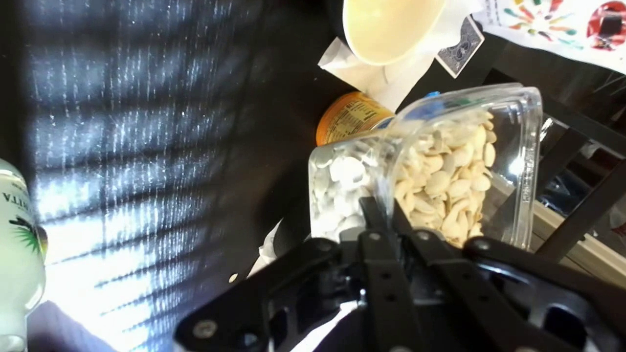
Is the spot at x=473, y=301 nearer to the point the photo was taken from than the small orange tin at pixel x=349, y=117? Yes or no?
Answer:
yes
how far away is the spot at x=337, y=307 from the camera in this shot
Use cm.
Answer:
12.4 cm
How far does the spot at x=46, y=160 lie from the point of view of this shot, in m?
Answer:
0.255 m
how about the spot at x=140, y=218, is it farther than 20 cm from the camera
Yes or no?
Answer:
yes
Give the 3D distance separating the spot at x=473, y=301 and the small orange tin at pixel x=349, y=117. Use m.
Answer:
0.302 m
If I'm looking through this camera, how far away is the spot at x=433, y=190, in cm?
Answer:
19.4 cm
